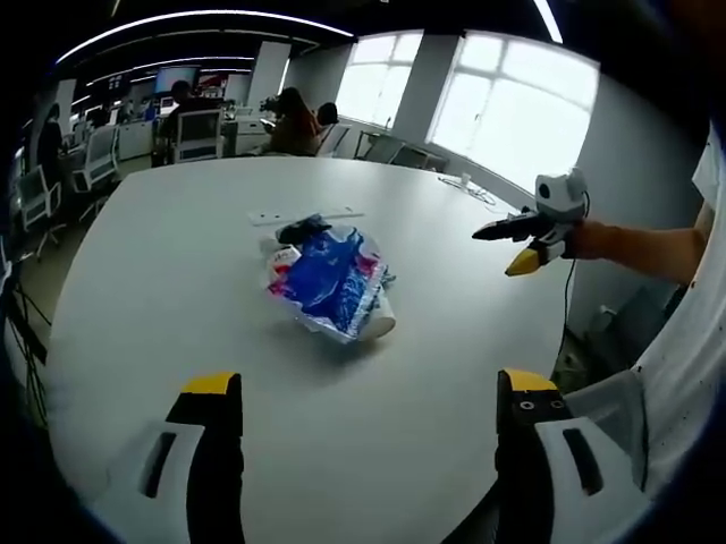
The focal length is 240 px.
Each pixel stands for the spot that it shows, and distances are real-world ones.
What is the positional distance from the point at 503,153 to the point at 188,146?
3.169 m

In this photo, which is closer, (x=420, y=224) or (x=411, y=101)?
(x=420, y=224)

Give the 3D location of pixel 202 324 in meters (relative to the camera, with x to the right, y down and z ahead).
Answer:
(-0.206, 0.066, 0.237)

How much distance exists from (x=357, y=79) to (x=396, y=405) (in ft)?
15.450

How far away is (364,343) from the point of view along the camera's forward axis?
29.3 centimetres

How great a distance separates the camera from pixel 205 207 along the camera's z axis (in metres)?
0.444

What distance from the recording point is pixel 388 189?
2.868 ft

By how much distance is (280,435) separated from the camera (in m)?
0.174

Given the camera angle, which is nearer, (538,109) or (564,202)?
(564,202)

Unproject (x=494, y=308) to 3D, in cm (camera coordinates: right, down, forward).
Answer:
(25.1, 7.6, 43.3)

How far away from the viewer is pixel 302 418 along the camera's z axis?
19.5 cm

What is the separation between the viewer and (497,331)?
0.380 m

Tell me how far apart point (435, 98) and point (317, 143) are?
69.88 inches

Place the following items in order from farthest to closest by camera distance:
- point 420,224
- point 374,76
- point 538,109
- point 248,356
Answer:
point 374,76 → point 538,109 → point 420,224 → point 248,356

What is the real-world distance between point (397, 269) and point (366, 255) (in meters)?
0.152

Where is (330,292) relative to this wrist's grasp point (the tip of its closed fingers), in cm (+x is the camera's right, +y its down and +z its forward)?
(-3.7, -2.8, 11.5)

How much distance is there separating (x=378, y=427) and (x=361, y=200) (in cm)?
61.5

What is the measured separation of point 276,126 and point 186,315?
1.977 meters

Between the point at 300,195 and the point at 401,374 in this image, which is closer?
the point at 401,374

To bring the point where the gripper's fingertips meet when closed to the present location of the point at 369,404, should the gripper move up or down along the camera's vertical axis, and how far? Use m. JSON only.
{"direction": "down", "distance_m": 0.092}

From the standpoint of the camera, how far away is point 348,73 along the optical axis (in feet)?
11.159

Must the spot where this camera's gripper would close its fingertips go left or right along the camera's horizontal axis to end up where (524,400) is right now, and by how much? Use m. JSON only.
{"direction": "right", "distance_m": 0.065}

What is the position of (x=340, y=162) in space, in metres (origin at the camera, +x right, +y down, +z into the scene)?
(-0.138, -0.524, 1.070)

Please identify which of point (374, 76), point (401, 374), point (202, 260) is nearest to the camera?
point (401, 374)

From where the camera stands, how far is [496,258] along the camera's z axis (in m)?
0.644

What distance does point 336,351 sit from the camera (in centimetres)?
27.2

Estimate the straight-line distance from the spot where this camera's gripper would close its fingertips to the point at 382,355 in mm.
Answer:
172
